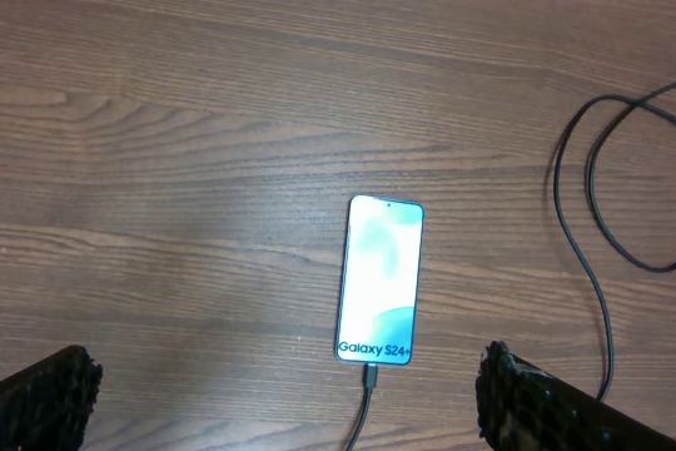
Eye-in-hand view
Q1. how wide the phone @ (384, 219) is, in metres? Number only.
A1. 0.074

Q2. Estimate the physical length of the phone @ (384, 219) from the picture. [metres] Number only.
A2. 0.158

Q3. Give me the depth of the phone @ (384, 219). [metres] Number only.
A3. 0.400

